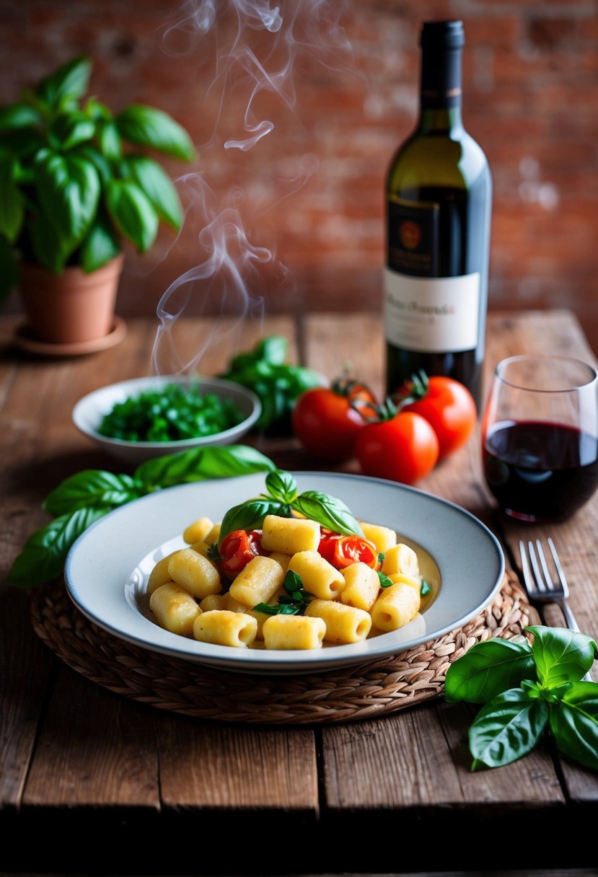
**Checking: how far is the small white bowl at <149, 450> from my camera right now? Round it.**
The depth is 111 centimeters.

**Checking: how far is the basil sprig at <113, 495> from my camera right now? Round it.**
The depth is 104 centimeters.

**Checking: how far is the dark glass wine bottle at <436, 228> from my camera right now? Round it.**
The depth is 113 centimeters.

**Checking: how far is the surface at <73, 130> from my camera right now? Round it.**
The depth is 135 centimeters.

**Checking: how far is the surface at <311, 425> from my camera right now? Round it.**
The depth is 115 centimeters.

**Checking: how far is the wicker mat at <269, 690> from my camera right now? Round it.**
The depth is 85 centimeters.

